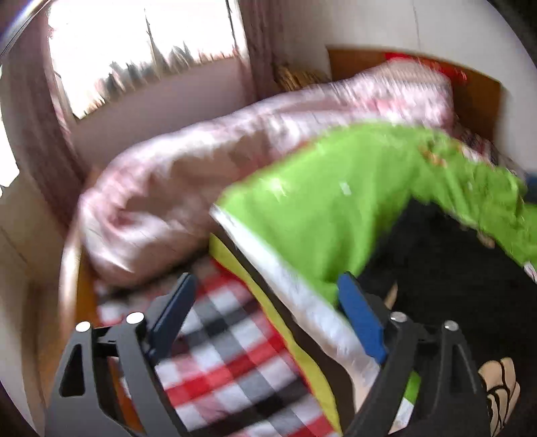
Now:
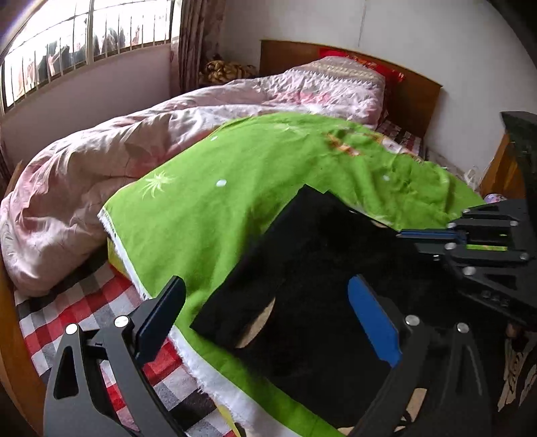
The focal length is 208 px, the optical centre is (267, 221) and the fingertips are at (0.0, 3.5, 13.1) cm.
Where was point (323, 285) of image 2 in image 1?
[432, 274]
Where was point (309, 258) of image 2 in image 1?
[422, 251]
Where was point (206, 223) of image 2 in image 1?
[338, 221]
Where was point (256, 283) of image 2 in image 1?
[386, 271]
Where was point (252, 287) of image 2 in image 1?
[382, 276]
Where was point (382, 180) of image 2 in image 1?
[467, 187]
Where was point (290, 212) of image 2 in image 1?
[406, 213]
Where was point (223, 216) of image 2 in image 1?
[352, 216]
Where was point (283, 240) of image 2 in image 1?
[403, 235]
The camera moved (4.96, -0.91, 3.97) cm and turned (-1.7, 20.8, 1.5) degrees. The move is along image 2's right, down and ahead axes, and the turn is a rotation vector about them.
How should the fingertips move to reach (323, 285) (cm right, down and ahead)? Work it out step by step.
In image 1: (432, 274)
Lens distortion: too large to triangulate
Depth: about 13.8 cm
Right of the camera: about 4.0 cm
Down from the camera: about 4.5 cm
From the fingertips = (right, down, depth) - fingertips = (4.0, 4.5, 13.8) - (0.0, 3.5, 13.1) = (4.0, 1.0, 0.7) cm
Would the fingertips close on that exact spot? maybe
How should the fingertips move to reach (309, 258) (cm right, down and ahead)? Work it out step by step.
In image 1: (422, 251)
Lens distortion: too large to triangulate
Depth: about 15.0 cm
Right of the camera = (x - centre x) * depth / focal length = (309 - 267) * 15.0 / 208 = 3.0 cm
Down from the camera = (y - centre y) * depth / focal length = (258 - 221) * 15.0 / 208 = 2.7 cm
From the fingertips = (right, down, depth) - fingertips = (3.0, 2.7, 15.0) - (0.0, 3.5, 13.1) = (3.0, -0.8, 1.9) cm
Would the fingertips close on that exact spot? no
